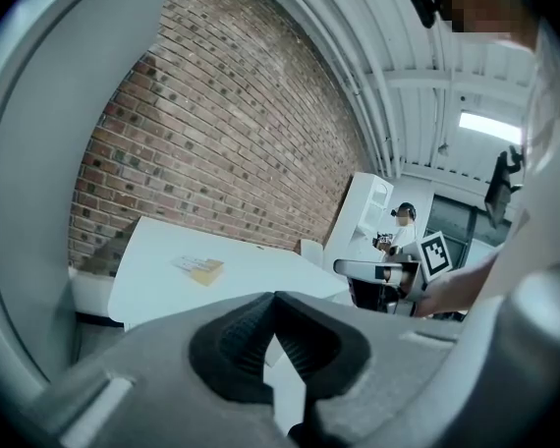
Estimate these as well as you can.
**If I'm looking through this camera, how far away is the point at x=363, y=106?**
Roughly 1318 mm.

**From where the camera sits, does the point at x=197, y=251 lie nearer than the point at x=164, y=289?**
Nope.

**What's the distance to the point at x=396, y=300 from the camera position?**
Roughly 191 mm.

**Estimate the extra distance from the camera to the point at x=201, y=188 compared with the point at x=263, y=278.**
Roughly 141 mm.

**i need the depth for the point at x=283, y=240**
Roughly 1312 mm.

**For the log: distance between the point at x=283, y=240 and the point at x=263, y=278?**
Roughly 734 mm.

